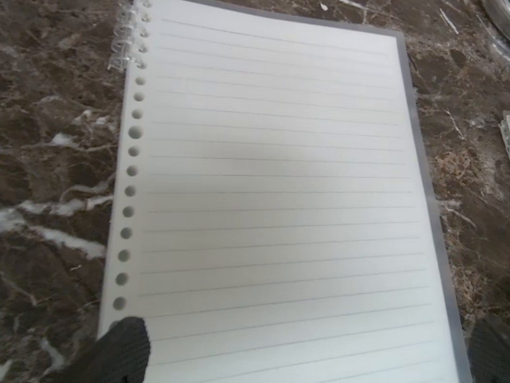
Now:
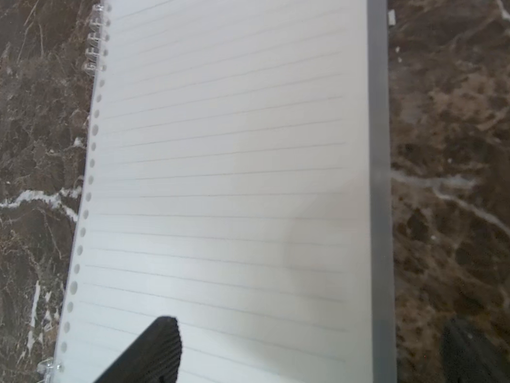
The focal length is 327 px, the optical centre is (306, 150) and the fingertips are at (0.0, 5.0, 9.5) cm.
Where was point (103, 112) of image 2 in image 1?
[148, 114]
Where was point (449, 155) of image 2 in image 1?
[448, 189]
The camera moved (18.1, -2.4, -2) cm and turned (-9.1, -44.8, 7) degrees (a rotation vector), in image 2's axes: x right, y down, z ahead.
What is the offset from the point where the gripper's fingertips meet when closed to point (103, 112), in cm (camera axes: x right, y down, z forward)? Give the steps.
Match in image 1: (148, 114)
Lens distortion: small
With the camera's turn undone = (148, 114) rotated by (9.1, 44.8, -7) degrees = (411, 64)
Disparity in x = 411 - 103 = 308 px
Pixels from centre = 411 - 306 = 105 px
Depth = (focal length * move right - pixels from centre * move ahead) / disparity = (327 * 18.1 - 105 * (-2)) / 308 = (5918.7 - (-210)) / 308 = 6128.7 / 308 = 19.9 cm
Right of the camera ≈ -12.4 cm
Down from the camera ≈ -2.1 cm
From the fingertips = (right, down, depth) - fingertips = (-12.4, -2.1, 19.9) - (0.0, 5.0, 9.5) = (-12.4, -7.1, 10.4) cm
Between the fingers? no
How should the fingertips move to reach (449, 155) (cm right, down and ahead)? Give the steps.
Match in image 1: (448, 189)
Lens distortion: small
With the camera's turn undone = (448, 189) rotated by (9.1, 44.8, -7) degrees = (1132, 75)
Disparity in x = 1132 - 449 = 683 px
Pixels from centre = 1132 - 306 = 826 px
Depth = (focal length * move right - pixels from centre * move ahead) / disparity = (327 * 18.1 - 826 * (-2)) / 683 = (5918.7 - (-1652)) / 683 = 7570.7 / 683 = 11.1 cm
Right of the camera = (x - centre x) * depth / focal length = (449 - 306) * 11.1 / 327 = 4.9 cm
Down from the camera = (y - centre y) * depth / focal length = (155 - 150) * 11.1 / 327 = 0.2 cm
From the fingertips = (right, down, depth) - fingertips = (4.9, 0.2, 11.1) - (0.0, 5.0, 9.5) = (4.9, -4.8, 1.6) cm
Between the fingers? no
